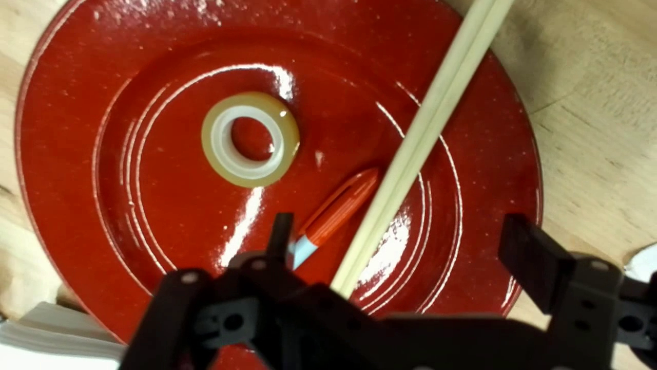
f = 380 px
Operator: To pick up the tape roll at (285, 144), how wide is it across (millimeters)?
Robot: 50 mm
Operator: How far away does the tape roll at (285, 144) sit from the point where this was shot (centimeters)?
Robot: 17.9 cm
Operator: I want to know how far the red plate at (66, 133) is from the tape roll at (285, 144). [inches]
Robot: 4.4 in
